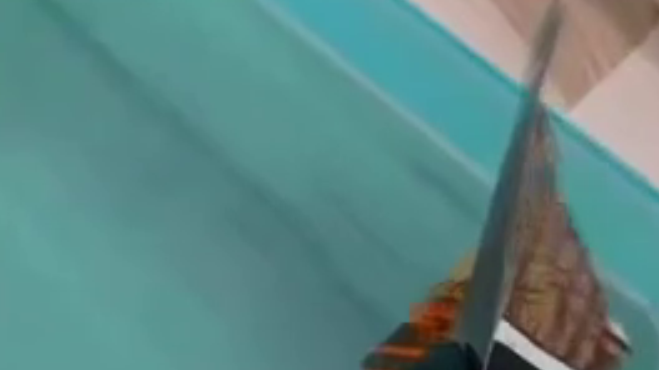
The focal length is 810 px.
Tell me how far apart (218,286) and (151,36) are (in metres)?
0.079

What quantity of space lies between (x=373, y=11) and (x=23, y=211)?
12.0cm

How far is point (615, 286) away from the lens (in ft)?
0.716

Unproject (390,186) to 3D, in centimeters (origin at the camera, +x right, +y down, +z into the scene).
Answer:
(1.8, 0.1, 23.6)

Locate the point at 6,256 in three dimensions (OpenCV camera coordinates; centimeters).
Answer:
(-9.5, 2.2, 25.1)

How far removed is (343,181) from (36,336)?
0.101m

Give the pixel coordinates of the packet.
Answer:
(530,266)

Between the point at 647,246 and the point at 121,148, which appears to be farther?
the point at 121,148

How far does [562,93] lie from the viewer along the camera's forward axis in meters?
0.233

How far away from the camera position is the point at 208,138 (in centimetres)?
24.8

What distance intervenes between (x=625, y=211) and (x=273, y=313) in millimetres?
104

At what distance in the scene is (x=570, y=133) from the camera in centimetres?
22.9

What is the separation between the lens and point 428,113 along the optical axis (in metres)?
0.238

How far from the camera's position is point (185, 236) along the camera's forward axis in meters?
0.243

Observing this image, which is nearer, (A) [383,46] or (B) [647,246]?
(B) [647,246]

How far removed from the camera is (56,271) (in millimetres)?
247

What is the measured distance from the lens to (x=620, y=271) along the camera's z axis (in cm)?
21.9
